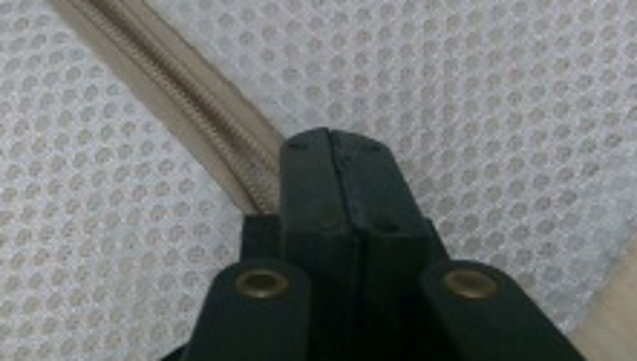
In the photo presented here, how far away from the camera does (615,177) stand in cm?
11.6

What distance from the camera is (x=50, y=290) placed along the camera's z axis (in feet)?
0.362

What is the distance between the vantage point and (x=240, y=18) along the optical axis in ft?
0.395

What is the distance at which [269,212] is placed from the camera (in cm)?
10.4

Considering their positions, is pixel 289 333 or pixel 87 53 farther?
pixel 87 53

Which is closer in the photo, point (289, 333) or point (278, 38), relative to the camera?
point (289, 333)

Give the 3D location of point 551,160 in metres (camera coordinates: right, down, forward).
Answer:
(0.042, -0.004, 0.116)

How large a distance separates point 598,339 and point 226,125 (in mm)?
73

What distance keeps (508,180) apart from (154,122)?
0.215ft

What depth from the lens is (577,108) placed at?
0.117 m

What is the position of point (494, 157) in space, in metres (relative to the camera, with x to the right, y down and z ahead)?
(0.031, -0.004, 0.115)

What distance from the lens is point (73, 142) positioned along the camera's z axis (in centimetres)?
11.6

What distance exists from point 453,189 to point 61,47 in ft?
0.262

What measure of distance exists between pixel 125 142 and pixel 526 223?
0.074 m

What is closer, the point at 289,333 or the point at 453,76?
the point at 289,333

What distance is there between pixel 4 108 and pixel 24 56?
11 mm

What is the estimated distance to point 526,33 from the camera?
0.394ft

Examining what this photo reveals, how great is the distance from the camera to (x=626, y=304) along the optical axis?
112 mm

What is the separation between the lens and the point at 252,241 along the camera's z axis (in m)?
0.084

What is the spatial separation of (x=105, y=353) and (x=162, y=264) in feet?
0.057

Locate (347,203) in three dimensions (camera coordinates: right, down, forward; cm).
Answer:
(0.3, 0.3, 7.4)
